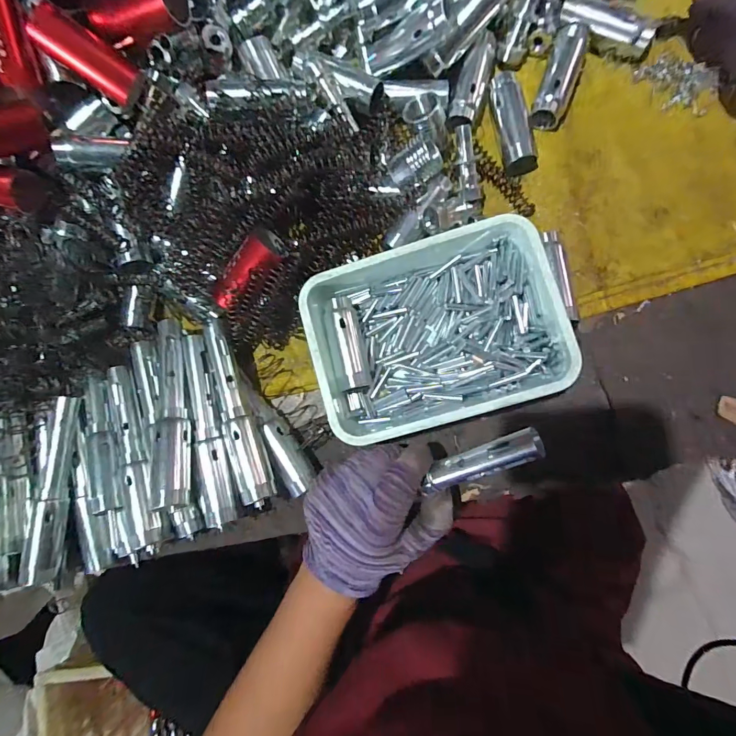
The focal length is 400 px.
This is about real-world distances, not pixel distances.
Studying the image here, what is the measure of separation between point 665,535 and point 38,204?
3.671 ft

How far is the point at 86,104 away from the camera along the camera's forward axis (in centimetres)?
30.0

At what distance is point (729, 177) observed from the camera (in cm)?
29.9

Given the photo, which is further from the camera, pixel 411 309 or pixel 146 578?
pixel 146 578

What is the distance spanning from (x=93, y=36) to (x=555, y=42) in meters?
0.334

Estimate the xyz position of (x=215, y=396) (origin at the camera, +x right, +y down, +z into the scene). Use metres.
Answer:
(-0.115, 0.021, 0.303)

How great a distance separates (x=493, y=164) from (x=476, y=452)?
0.747ft

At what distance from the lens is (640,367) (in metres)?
0.297

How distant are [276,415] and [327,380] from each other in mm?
63

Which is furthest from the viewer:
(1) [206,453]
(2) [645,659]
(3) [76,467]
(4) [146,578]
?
(2) [645,659]

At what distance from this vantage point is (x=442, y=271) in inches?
12.13

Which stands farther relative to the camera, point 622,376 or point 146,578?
point 146,578

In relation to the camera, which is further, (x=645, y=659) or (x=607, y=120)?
(x=645, y=659)

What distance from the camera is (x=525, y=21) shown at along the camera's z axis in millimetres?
297

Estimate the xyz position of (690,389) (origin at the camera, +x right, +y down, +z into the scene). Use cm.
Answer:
(23.7, 1.6, 29.4)

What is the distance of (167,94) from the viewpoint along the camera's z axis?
1.004 feet

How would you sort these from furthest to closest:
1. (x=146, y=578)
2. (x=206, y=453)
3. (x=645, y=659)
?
1. (x=645, y=659)
2. (x=146, y=578)
3. (x=206, y=453)

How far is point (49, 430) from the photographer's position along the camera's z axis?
0.322 m

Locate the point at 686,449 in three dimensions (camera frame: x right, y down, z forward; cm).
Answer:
(23.0, 5.9, 29.0)

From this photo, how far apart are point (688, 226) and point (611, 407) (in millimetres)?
147

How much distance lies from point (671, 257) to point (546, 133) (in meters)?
0.134

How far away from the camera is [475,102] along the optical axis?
0.308 meters

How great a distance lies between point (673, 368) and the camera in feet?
0.973
